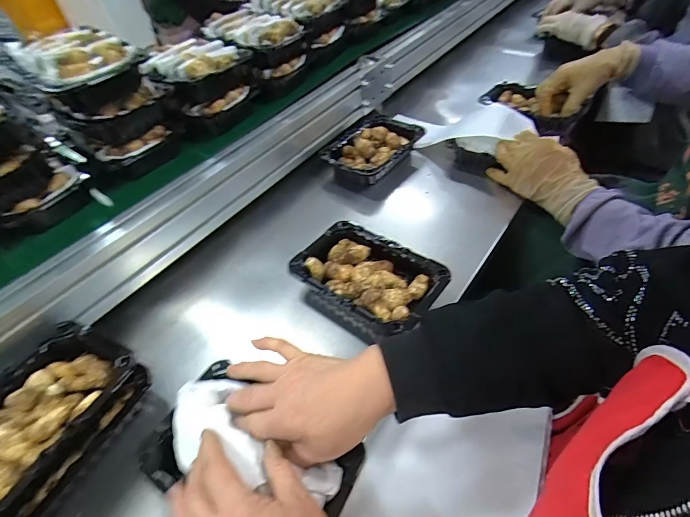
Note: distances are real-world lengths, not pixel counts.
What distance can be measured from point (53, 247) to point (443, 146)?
0.624 metres

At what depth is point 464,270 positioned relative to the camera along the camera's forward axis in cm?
53.9

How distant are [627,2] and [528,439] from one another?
1.159 metres

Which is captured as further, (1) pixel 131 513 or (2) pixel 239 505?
(1) pixel 131 513

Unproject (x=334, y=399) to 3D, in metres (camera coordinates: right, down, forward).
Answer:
(-0.009, 0.119, 0.323)

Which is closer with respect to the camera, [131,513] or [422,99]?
[131,513]

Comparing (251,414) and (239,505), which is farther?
(251,414)

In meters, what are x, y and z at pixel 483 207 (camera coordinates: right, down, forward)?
(0.231, -0.085, 0.637)

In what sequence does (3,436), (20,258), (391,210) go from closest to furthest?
(3,436)
(20,258)
(391,210)

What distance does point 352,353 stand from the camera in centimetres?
47.6

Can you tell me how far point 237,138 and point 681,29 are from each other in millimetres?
851

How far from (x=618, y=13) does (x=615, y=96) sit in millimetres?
217

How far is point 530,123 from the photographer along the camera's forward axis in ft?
2.269

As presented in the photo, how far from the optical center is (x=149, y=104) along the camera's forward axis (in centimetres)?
52.1

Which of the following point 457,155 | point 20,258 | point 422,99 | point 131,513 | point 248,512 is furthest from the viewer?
point 422,99

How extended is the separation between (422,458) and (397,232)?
12.76 inches

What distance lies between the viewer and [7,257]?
0.466 meters

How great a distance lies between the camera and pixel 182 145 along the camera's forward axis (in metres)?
0.569

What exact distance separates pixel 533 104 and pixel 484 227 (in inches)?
15.11

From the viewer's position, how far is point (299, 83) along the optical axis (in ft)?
2.176

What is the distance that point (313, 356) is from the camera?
1.214 ft

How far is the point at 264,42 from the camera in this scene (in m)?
0.590

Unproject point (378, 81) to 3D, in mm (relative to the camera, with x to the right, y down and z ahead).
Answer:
(69, -367, 794)
